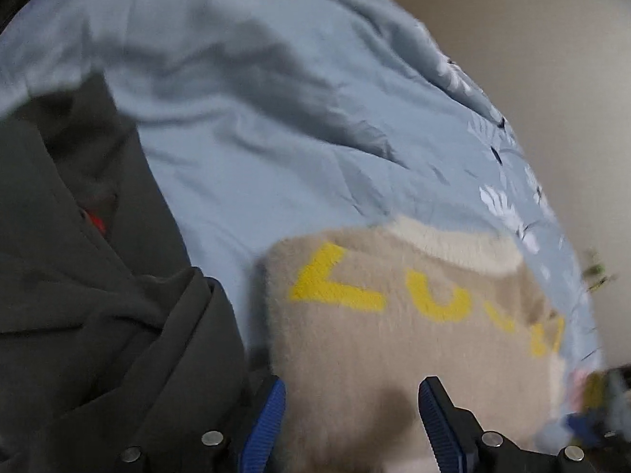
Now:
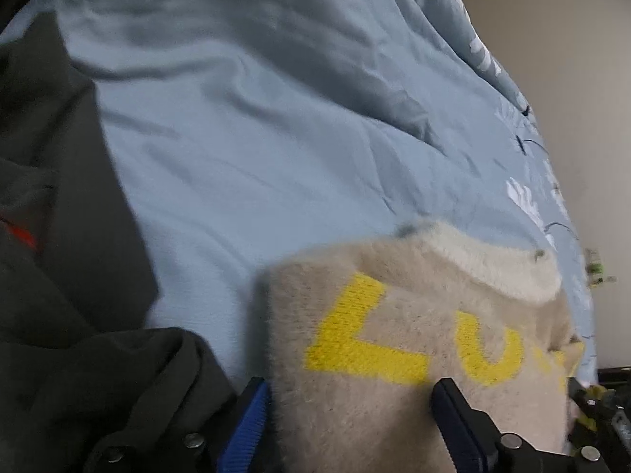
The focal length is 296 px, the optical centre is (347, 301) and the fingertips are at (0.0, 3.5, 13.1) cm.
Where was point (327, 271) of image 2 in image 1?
[305, 241]
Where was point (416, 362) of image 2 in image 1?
[373, 296]
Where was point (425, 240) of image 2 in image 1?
[386, 228]
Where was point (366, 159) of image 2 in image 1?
[337, 177]
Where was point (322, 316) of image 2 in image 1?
[301, 267]
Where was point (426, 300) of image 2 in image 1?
[380, 259]
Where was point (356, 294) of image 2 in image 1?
[326, 253]
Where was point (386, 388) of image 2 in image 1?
[347, 311]
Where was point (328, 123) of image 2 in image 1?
[305, 152]
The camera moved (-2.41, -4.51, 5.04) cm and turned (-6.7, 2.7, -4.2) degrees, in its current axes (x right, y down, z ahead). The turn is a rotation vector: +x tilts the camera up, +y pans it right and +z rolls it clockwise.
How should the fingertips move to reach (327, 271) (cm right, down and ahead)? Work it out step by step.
Same point in image 1: (305, 241)
Lens distortion: small
Without the rotation = (305, 241) rotated by (6.7, -2.7, 4.2) degrees = (295, 200)
Disparity in y = 200 - 271 = -71 px
Pixels from centre = 200 - 301 = -101 px
Depth = (focal length * move down - pixels from centre * move ahead) / disparity = (296 * (-4.51) - (-101) * 5.04) / (-71) = (-1334.96 - (-509.04)) / (-71) = -825.92 / (-71) = 11.6 cm
Right of the camera = (x - centre x) * depth / focal length = (327 - 347) * 11.6 / 296 = -0.8 cm
Down from the camera = (y - centre y) * depth / focal length = (271 - 301) * 11.6 / 296 = -1.2 cm
Offset = (right, down, depth) - fingertips = (-0.8, -1.2, 11.6) - (0.0, 3.5, 13.1) = (-0.8, -4.7, -1.5) cm
Is that point where the fingertips would close? no
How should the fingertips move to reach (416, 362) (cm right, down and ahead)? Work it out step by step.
Same point in image 1: (373, 296)
Lens distortion: small
Without the rotation = (373, 296) rotated by (6.7, -2.7, 4.2) degrees = (361, 263)
Disparity in y = 263 - 362 = -99 px
Pixels from centre = 263 - 301 = -38 px
Depth = (focal length * move down - pixels from centre * move ahead) / disparity = (296 * (-4.51) - (-38) * 5.04) / (-99) = (-1334.96 - (-191.52)) / (-99) = -1143.44 / (-99) = 11.5 cm
Right of the camera: about 2.8 cm
Down from the camera: about 2.5 cm
Offset = (right, down, depth) - fingertips = (2.8, 2.5, 11.5) - (0.0, 3.5, 13.1) = (2.8, -1.0, -1.6) cm
Is that point where the fingertips would close? maybe
